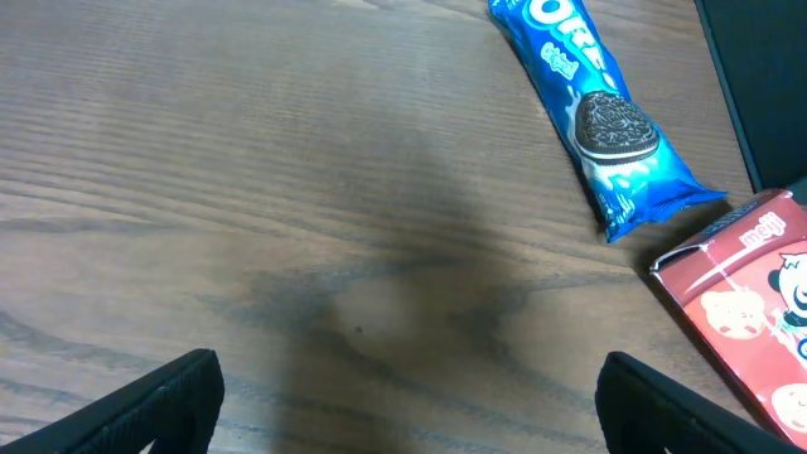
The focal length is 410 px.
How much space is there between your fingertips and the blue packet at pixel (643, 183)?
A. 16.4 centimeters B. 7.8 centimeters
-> A
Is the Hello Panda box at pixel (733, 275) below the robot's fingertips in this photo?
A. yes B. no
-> B
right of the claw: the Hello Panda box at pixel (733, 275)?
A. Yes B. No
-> A
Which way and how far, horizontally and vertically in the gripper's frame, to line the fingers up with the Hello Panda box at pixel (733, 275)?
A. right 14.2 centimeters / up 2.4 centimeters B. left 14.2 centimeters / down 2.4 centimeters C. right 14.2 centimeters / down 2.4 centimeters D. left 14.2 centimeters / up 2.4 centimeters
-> C
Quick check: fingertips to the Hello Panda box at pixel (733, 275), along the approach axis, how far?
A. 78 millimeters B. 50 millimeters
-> A
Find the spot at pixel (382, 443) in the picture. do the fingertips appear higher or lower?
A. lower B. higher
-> B
